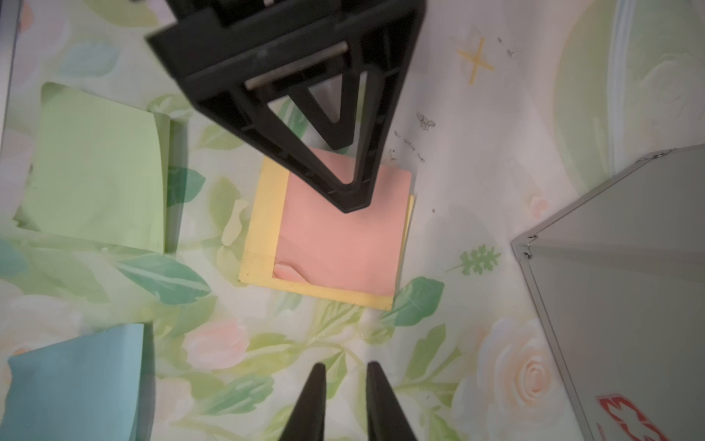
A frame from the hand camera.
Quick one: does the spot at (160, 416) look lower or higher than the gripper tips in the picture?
In the picture, the spot at (160, 416) appears lower than the gripper tips.
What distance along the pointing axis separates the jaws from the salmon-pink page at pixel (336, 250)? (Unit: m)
0.070 m.
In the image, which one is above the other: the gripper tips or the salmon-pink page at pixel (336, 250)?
In the image, the salmon-pink page at pixel (336, 250) is above the gripper tips.
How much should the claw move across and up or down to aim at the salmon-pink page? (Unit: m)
0.007 m left and 0.009 m up, then it's aligned.
